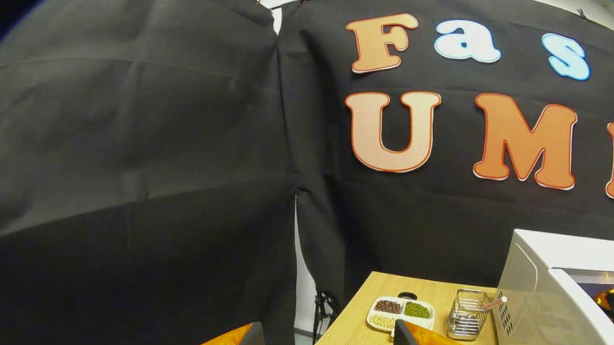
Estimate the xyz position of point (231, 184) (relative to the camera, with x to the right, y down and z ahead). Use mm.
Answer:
(-225, 35, 765)

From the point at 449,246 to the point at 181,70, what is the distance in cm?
105.3

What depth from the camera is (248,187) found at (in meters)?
0.824

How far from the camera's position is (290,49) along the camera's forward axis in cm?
110.1

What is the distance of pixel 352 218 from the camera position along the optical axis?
99.9cm

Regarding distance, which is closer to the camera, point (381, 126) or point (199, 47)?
point (199, 47)

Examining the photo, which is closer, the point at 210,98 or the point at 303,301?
the point at 210,98

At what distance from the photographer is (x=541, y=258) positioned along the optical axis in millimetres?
286

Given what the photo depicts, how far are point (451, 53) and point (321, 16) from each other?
0.623 metres

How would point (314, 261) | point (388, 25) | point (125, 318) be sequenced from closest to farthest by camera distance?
point (125, 318) → point (388, 25) → point (314, 261)

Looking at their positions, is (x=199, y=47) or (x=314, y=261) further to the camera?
(x=314, y=261)

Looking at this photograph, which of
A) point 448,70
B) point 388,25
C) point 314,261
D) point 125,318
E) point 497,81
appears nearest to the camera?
point 125,318

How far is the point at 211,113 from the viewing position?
748 mm

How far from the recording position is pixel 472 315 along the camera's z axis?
397mm

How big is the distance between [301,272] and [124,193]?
851 mm

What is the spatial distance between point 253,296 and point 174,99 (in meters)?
0.750

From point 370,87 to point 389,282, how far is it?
0.763 metres

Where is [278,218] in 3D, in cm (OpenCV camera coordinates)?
(-10.5, 19.1, 94.6)

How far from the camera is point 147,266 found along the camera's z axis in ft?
1.626

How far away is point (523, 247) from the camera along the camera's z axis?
1.263 feet

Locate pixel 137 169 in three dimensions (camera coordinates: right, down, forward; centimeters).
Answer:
(-39.3, -2.6, 52.4)

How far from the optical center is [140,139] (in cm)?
54.1

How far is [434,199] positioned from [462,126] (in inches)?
11.49
